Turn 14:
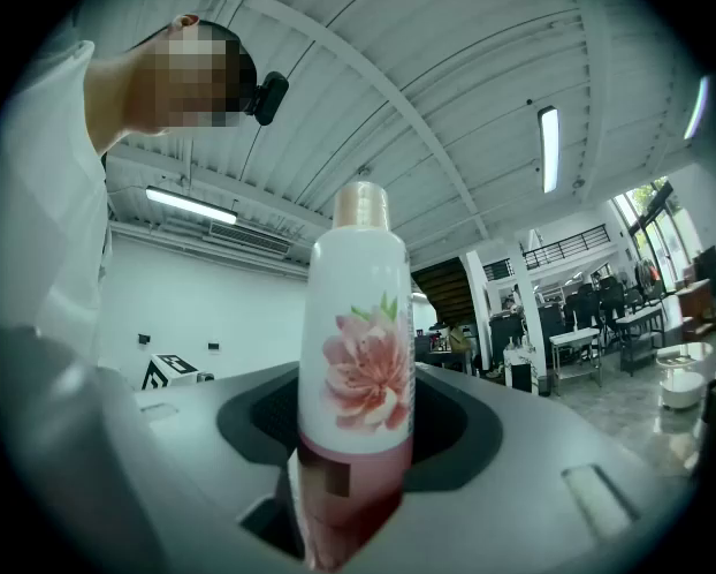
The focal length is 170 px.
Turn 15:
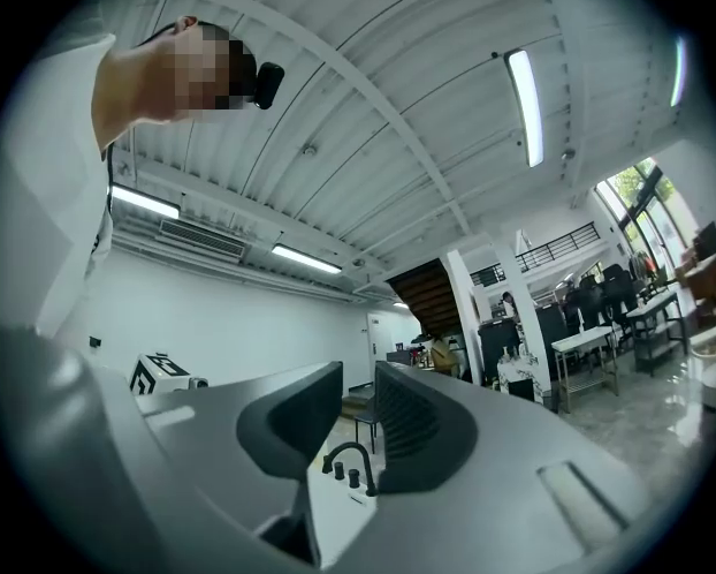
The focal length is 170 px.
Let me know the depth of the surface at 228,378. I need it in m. about 2.25 metres
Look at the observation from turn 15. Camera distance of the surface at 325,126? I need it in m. about 1.14 metres
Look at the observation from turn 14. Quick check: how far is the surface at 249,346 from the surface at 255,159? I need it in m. about 2.82 metres
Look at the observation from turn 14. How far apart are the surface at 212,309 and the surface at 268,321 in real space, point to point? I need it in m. about 1.00 metres
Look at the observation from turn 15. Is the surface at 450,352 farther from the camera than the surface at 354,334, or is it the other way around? the surface at 354,334
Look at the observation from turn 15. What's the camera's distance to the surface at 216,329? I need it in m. about 2.37 metres
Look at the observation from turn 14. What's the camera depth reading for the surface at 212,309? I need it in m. about 2.42 metres
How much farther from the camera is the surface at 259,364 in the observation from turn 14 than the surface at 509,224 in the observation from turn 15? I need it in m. 0.63 metres
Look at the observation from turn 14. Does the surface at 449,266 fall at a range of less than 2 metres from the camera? no
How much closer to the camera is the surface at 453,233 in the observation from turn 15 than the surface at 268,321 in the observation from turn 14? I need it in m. 0.41 metres
